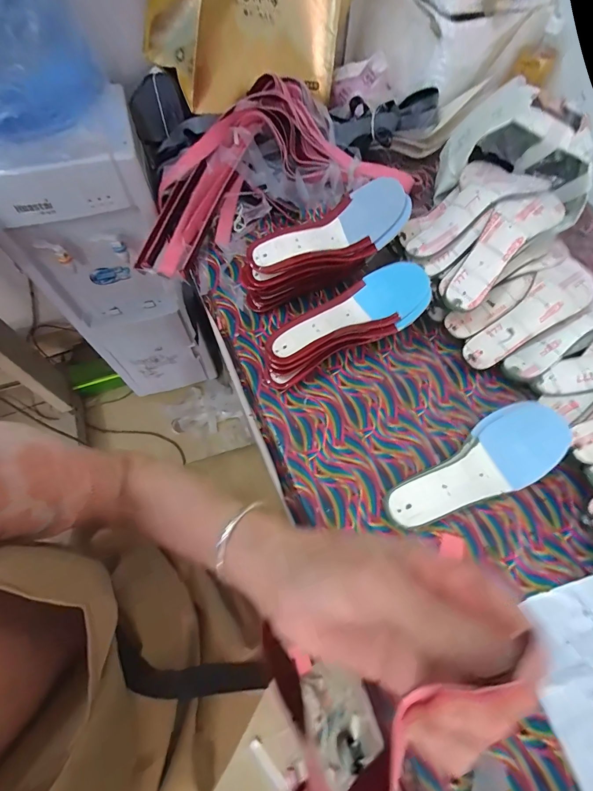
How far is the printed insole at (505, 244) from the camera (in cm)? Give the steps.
Opposite edges: (554, 193), (446, 301)
True span ≈ 20.8 cm
Span in pixels = √((554 - 446)² + (301 - 193)²) = 153 px
Focal length ≈ 340 px
Distance from the camera = focal length × true span / span in pixels = 340 × 20.8 / 153 = 46.2 cm
